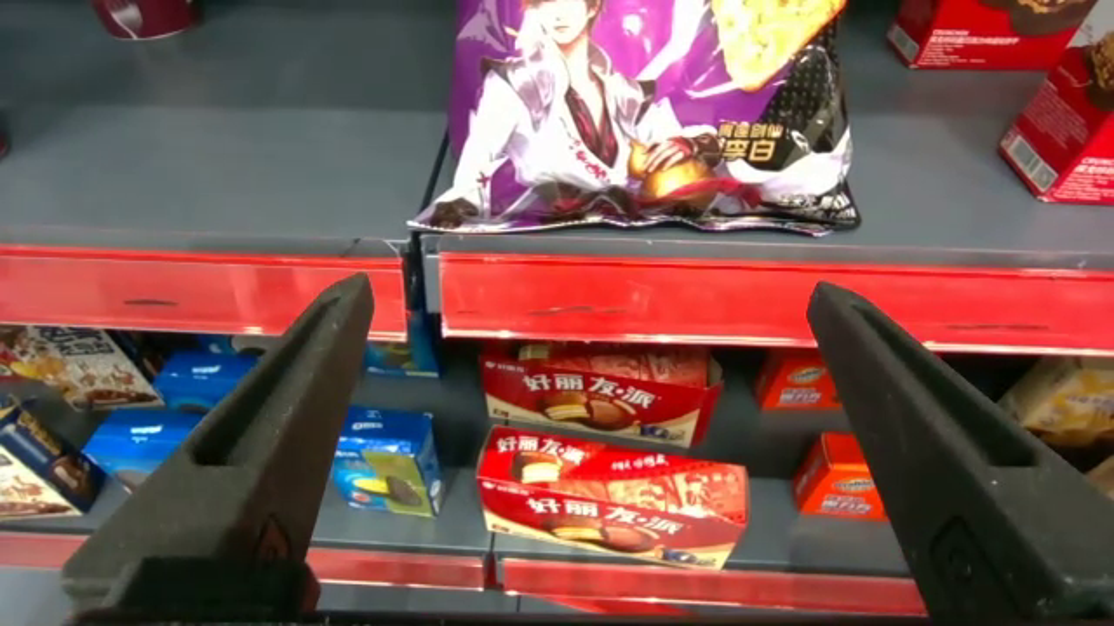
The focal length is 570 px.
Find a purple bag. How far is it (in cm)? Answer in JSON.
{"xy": [648, 113], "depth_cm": 20.8}
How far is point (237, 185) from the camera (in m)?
0.28
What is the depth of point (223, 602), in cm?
6.3
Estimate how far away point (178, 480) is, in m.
0.07
